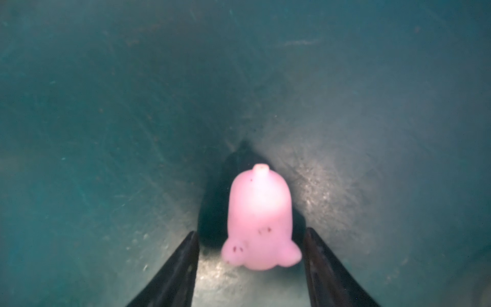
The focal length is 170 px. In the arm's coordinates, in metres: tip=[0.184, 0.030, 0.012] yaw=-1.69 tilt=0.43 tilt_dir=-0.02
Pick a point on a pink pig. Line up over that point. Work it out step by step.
Pink pig: pixel (259, 207)
Spot straight below the gripper: (244, 242)
Gap right in the image ≈ 0.007 m
Gap up in the image ≈ 0.024 m
Image right, in the arm's axes = (cos(yaw), sin(yaw)) = (cos(-1.69), sin(-1.69)) = (-0.119, -0.993)
Image up, in the arm's axes = (-sin(yaw), cos(yaw)) = (0.993, -0.119)
Move = gap right × image right + gap up × image up = 0.007 × (-0.119, -0.993) + 0.024 × (0.993, -0.119) = (0.023, -0.010) m
Target = tip + move = (0.184, 0.030) + (0.023, -0.010) = (0.207, 0.020) m
Length of the move = √(0.023² + (-0.010)²) = 0.025 m
Lined up already (within 0.02 m)? 0.025 ≥ 0.02, so no
